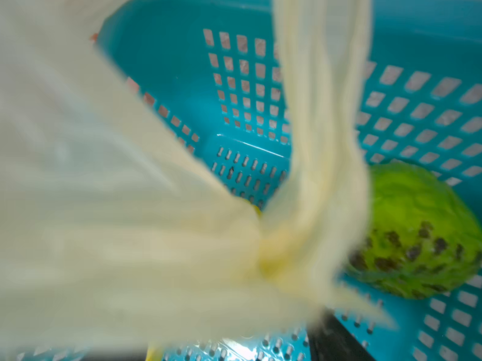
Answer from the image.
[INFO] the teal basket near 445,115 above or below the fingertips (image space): above
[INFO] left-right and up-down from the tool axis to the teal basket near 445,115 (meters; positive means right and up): [0.102, 0.074]
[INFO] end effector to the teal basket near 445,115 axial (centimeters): 3.7
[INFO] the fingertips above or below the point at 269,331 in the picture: above
